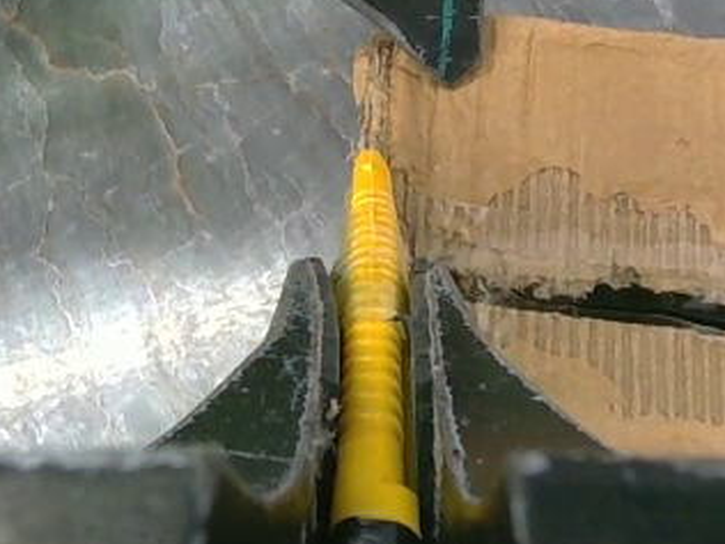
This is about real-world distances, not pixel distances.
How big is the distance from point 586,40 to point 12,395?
27.5 cm

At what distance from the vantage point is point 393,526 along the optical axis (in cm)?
9.5

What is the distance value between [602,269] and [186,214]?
22.9 cm

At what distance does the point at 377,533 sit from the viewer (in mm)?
94

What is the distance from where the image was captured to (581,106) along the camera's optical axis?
22.3 centimetres

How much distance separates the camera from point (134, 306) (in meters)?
0.387

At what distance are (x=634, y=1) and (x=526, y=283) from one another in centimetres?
26.2

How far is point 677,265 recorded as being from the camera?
21.0 cm

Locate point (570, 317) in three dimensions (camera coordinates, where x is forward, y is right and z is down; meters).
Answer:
(0.212, 0.049, 0.011)

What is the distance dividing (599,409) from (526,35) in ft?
0.316

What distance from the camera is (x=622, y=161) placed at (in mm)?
218

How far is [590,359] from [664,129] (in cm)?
6.1

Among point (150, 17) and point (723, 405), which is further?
point (150, 17)

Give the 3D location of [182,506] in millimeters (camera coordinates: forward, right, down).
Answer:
(40, -8, 10)

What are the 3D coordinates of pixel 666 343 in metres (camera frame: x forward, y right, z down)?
(0.212, 0.072, 0.017)

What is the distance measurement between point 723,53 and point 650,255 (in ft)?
0.197

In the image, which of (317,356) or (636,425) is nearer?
(317,356)

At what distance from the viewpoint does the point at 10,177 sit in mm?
401

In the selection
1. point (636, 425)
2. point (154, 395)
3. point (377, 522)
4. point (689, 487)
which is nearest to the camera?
point (689, 487)

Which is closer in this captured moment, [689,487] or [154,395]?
[689,487]

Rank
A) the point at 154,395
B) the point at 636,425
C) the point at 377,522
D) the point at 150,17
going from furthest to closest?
the point at 150,17 > the point at 154,395 > the point at 636,425 > the point at 377,522

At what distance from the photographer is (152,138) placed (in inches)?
15.94

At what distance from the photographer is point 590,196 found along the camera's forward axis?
0.709 feet
